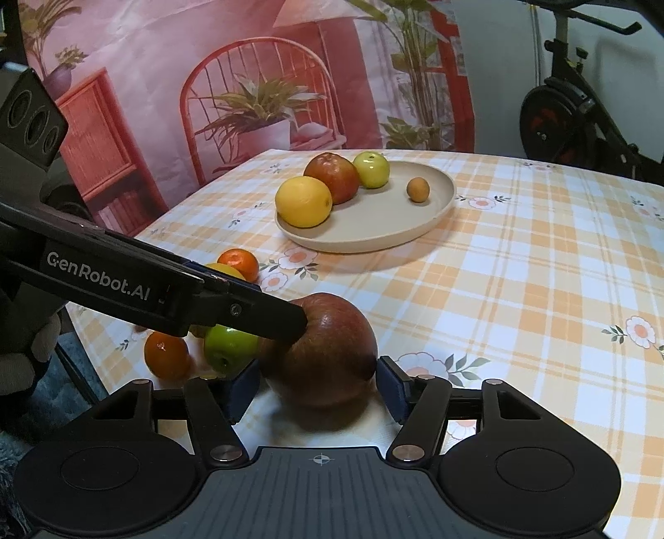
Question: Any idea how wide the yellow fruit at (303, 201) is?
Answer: 6.0cm.

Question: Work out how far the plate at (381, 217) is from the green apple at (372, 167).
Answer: 8.0cm.

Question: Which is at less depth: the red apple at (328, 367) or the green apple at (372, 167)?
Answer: The red apple.

